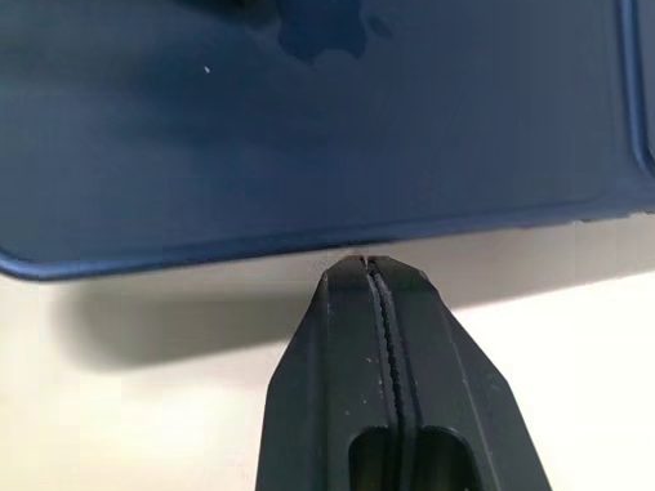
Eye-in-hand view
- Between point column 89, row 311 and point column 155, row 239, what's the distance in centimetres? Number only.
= 3.6
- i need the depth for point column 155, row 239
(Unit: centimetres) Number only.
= 8.6
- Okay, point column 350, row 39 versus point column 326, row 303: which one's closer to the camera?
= point column 326, row 303
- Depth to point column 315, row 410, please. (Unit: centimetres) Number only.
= 5.9
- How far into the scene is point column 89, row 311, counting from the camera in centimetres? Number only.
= 11.0
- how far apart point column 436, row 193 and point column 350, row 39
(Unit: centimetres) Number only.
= 3.4
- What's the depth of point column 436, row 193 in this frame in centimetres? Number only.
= 10.0
